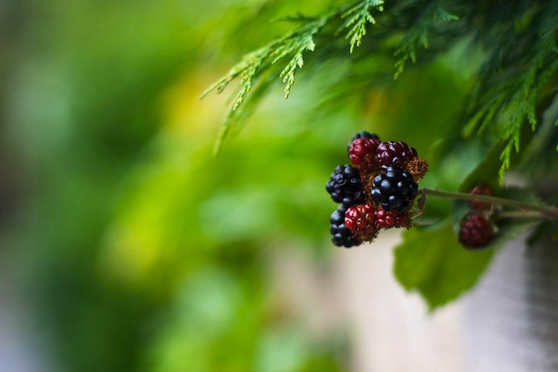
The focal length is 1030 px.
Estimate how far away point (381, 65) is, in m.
0.40
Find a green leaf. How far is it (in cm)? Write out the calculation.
Position in the image: (445, 260)
Opposite edges: (395, 275), (532, 226)
Size in the image = √((532 − 395)² + (275 − 226)²) = 145 px
Real size ≈ 5.8 cm
Depth = focal length × real size / size in the image = 1030 × 5.8 / 145 = 41.2 cm
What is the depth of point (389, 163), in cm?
31.5
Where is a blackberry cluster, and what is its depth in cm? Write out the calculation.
Position in the image: (374, 189)
Opposite edges: (342, 245), (400, 142)
Size in the image = √((400 − 342)² + (245 − 142)²) = 118 px
Real size ≈ 3.6 cm
Depth = focal length × real size / size in the image = 1030 × 3.6 / 118 = 31.4 cm
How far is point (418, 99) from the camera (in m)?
0.48
